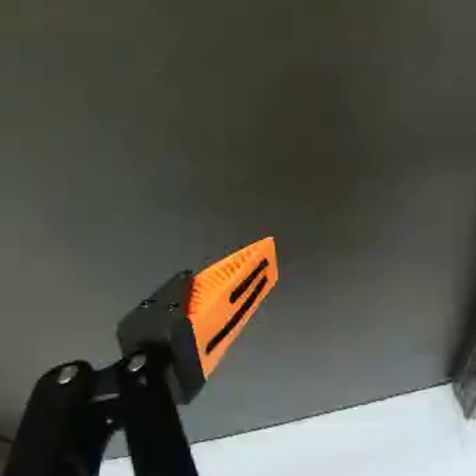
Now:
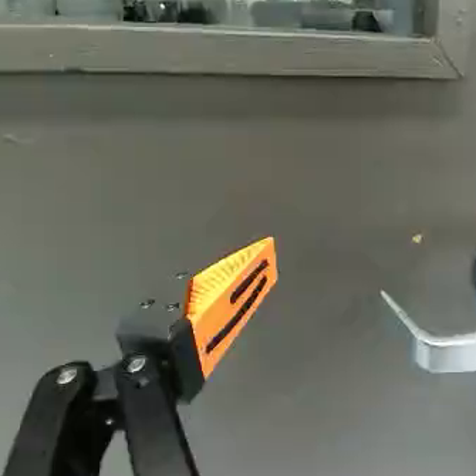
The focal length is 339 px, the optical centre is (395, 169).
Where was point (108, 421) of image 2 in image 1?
on the gripper
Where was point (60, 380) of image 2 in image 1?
on the gripper
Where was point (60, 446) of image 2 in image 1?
on the gripper
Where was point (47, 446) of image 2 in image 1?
on the gripper
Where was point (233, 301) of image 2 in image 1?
on the gripper
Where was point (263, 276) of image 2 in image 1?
on the gripper
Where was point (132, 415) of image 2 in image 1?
on the gripper
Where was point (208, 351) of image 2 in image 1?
on the gripper
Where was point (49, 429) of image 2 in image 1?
on the gripper
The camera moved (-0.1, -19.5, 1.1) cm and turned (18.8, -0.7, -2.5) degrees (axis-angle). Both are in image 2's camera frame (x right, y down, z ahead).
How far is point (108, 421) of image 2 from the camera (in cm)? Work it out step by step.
Same point in image 1: it moves with the camera, so can't triangulate
Depth ≈ 10.3 cm
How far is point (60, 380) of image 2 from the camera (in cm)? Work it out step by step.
Same point in image 1: it moves with the camera, so can't triangulate
Depth ≈ 9.6 cm
